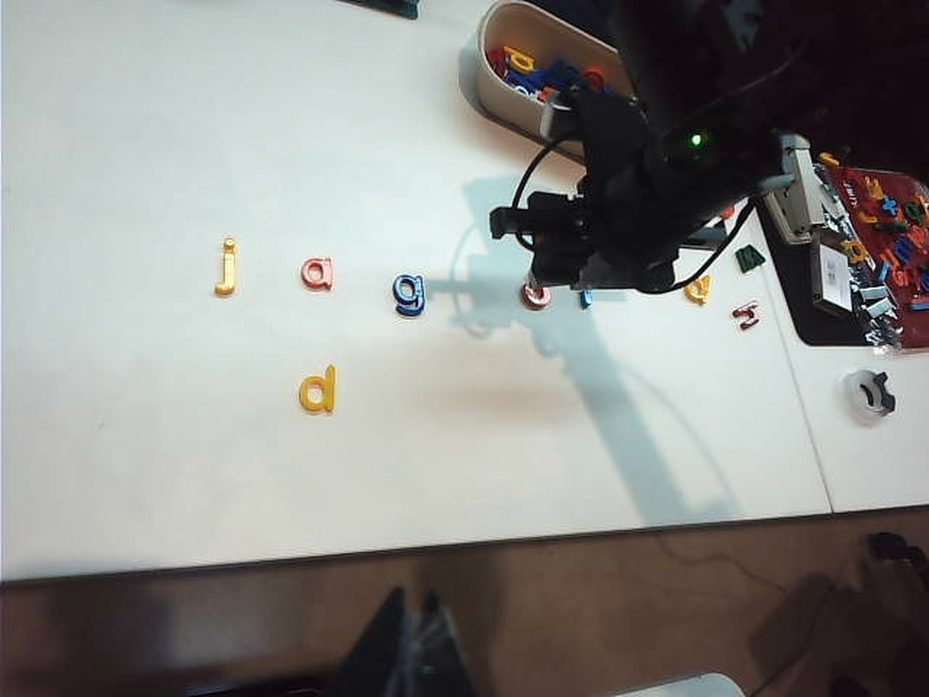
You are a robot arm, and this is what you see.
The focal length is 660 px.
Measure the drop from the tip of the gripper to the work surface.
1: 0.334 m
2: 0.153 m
1: 0.334 m
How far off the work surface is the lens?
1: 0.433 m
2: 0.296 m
1: 0.433 m
